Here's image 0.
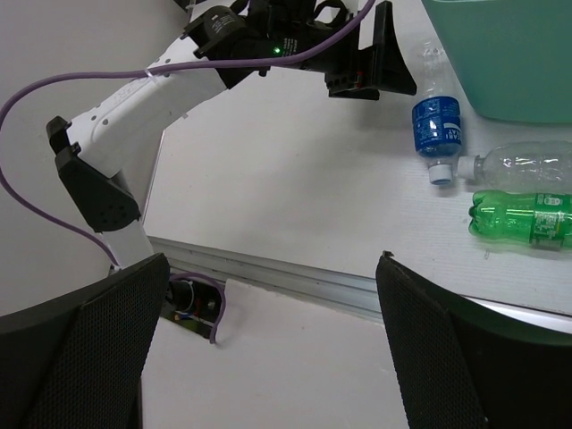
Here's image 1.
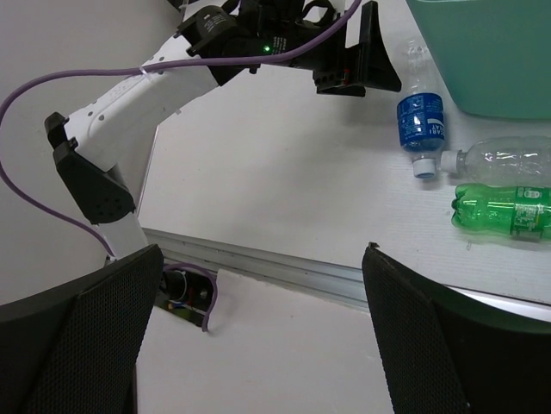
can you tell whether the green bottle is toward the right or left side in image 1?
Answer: Right.
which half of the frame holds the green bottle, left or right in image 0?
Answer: Right.
